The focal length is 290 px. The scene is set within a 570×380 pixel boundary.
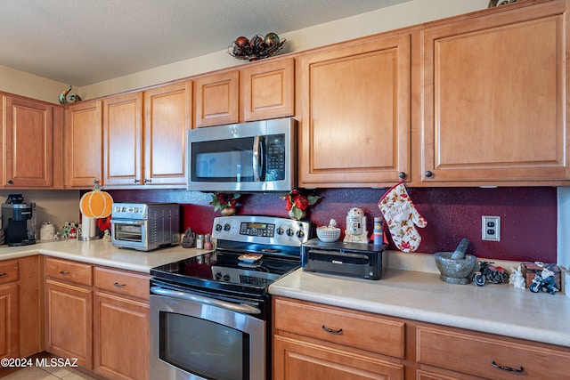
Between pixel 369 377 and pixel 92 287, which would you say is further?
pixel 92 287

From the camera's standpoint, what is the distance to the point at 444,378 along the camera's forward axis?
3.48 feet

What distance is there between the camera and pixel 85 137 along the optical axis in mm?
2514

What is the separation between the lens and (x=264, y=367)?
1.32 metres

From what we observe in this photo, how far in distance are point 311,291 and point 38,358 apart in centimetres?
248

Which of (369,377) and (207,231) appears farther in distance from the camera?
(207,231)

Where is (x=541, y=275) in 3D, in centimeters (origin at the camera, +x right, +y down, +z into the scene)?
(116, 39, 130)

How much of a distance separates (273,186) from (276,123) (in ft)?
1.19

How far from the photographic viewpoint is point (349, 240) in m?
1.73

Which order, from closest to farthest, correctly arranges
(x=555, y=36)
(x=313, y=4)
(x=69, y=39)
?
(x=555, y=36), (x=313, y=4), (x=69, y=39)

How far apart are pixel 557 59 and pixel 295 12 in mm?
1366

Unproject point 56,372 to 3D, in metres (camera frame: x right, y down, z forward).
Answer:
(-1.71, 1.37, 2.14)

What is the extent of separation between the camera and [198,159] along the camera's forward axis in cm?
190

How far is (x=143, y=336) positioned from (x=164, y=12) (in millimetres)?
1998

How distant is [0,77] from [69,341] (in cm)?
233

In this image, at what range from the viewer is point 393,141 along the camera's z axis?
55.7 inches

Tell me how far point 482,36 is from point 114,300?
2.49 metres

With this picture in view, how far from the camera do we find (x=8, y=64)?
2.51 m

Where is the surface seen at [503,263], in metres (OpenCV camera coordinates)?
(1.13, 0.38, 1.48)

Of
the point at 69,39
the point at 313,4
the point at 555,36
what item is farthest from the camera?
the point at 69,39

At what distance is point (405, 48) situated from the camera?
1.38 meters

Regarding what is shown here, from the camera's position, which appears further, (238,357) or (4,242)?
(4,242)

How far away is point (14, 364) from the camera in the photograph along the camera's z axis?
7.02ft
